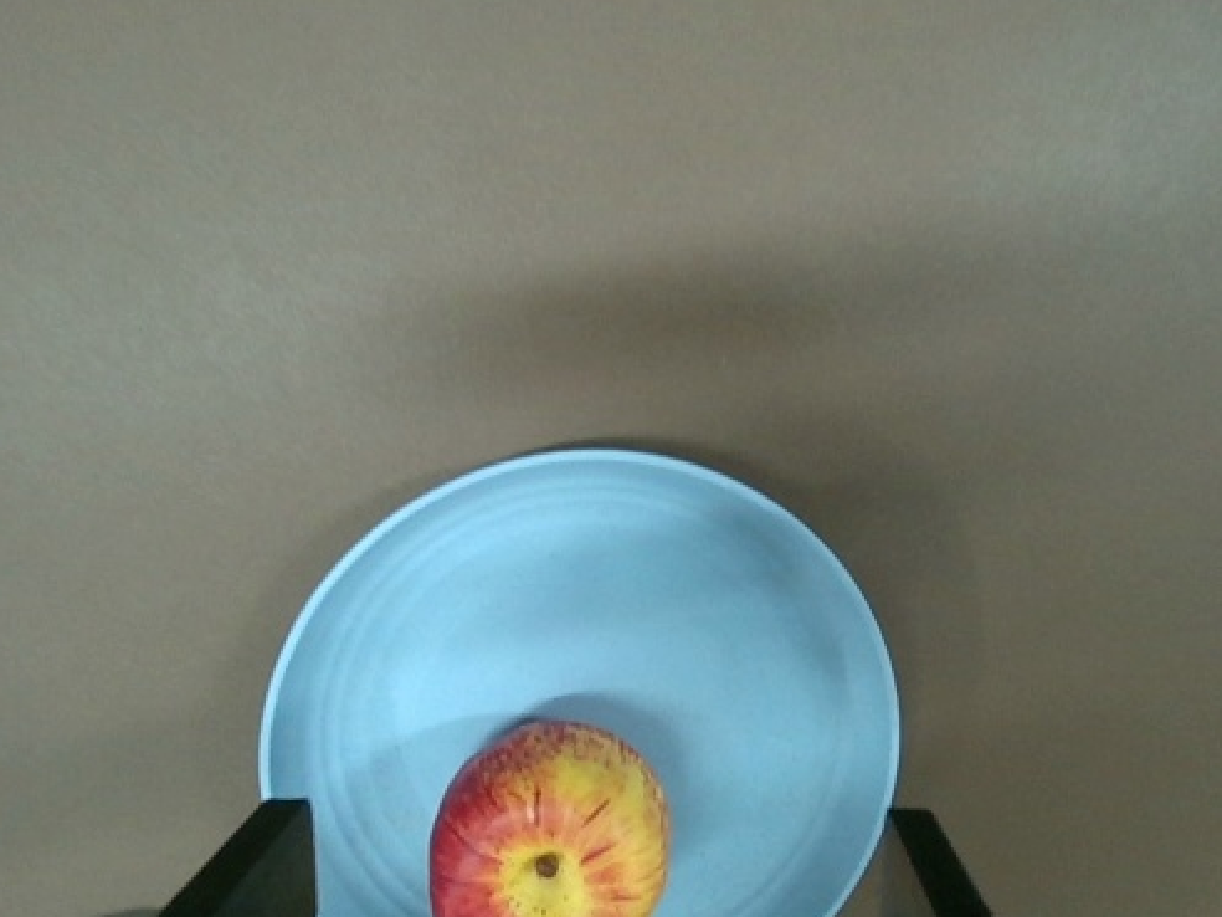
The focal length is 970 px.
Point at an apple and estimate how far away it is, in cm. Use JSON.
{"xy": [550, 831], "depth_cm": 26.3}
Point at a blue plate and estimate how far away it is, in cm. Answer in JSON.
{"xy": [634, 595], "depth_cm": 31.3}
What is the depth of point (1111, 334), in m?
0.321
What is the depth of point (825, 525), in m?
0.321
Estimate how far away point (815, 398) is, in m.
0.312
